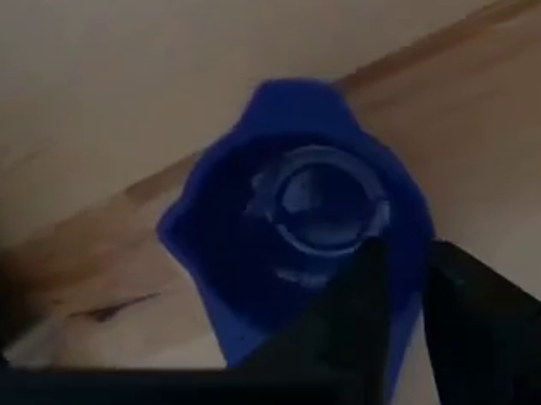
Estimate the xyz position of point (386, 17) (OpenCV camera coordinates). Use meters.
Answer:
(0.024, -0.039, 0.111)

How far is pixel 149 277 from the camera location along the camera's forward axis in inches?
6.35

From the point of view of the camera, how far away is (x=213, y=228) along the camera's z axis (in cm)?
12.5

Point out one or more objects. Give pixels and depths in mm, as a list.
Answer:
- blue measuring cup (297, 207): 126 mm

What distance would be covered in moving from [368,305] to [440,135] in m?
0.057

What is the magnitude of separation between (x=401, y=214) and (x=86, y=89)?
0.273 feet

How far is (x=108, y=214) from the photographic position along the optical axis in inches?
6.18

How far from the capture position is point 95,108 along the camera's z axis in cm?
14.5

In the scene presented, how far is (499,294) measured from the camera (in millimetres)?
75

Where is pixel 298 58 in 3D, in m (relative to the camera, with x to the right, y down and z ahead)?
(0.006, -0.032, 0.122)

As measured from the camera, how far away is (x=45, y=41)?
0.142 m

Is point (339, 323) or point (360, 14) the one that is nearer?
point (339, 323)

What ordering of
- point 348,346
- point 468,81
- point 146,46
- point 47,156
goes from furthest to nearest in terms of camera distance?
point 47,156 → point 146,46 → point 468,81 → point 348,346

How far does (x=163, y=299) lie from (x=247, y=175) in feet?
0.187

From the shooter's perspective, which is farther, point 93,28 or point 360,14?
point 93,28

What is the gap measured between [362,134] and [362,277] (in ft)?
0.138

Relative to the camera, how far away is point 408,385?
14.7cm

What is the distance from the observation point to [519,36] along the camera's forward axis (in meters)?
0.104
